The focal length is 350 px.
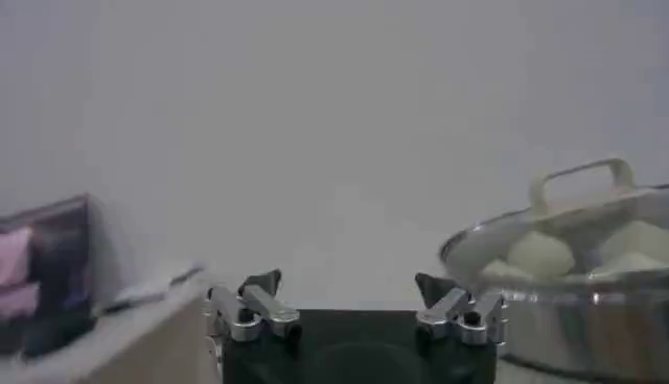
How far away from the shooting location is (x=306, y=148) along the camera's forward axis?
348 mm

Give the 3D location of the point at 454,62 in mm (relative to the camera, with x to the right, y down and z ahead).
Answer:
(116, -132, 337)

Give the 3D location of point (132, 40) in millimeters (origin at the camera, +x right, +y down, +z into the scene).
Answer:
(-211, -162, 355)

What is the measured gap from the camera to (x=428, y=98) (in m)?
0.34

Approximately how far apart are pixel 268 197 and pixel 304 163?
0.05m

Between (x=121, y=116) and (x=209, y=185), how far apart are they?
0.388ft

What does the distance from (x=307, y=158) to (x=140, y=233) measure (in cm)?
19.6

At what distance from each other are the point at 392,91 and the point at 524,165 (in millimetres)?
149

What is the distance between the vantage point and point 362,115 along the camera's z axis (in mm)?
344

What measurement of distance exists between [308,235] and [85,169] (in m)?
0.25

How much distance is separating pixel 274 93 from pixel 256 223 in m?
0.13

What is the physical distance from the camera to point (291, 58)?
34.4 centimetres

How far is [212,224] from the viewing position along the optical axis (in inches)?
14.09

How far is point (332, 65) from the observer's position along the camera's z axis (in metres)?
0.34

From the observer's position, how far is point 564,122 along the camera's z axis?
335 millimetres

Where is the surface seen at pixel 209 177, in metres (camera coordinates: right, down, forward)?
(-0.130, -0.019, 0.355)

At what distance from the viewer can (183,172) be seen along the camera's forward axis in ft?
1.17

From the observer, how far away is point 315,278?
13.92 inches
